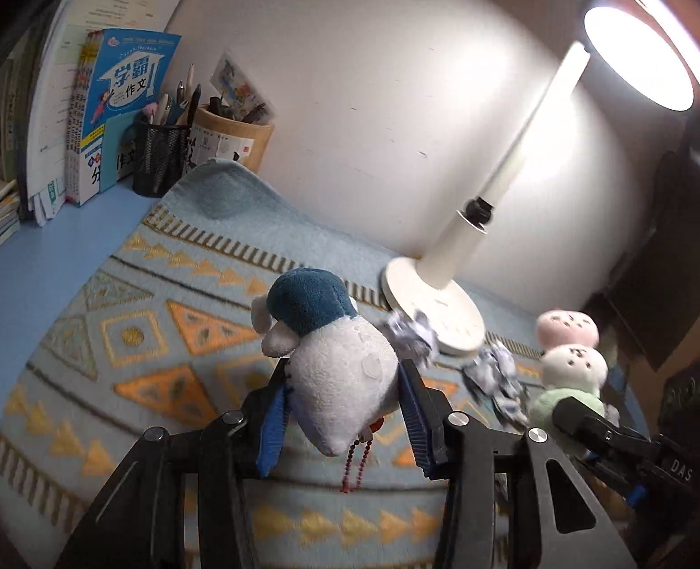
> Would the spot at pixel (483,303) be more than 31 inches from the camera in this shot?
Nope.
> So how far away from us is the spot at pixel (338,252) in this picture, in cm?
33.3 centimetres.
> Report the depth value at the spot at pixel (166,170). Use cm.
25.6 centimetres.
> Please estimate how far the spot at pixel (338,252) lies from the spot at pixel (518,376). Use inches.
11.6 inches.
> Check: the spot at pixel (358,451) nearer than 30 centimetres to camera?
Yep.
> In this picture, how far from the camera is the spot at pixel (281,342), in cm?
9.9 centimetres.
